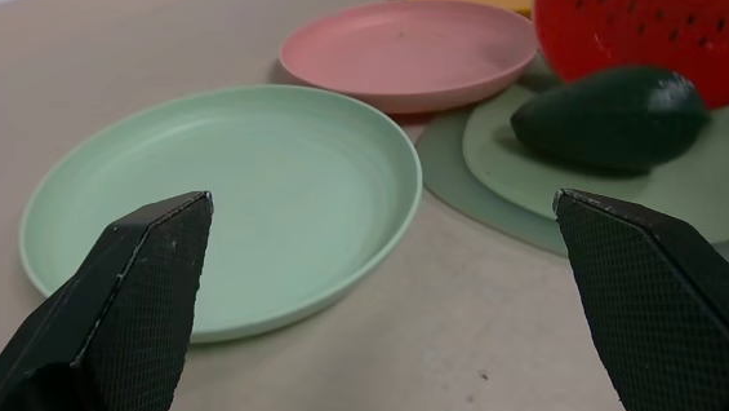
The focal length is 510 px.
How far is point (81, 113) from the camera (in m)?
0.355
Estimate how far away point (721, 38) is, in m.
0.270
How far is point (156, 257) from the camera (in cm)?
7.6
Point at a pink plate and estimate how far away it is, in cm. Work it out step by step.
Position in the image: (408, 57)
Endpoints: (281, 62), (535, 51)
Size in the image = √((535 - 281)² + (62 - 51)²) = 254 px
Physical size ≈ 17.7 cm
Distance = focal length × physical size / size in the image = 510 × 17.7 / 254 = 35.5 cm
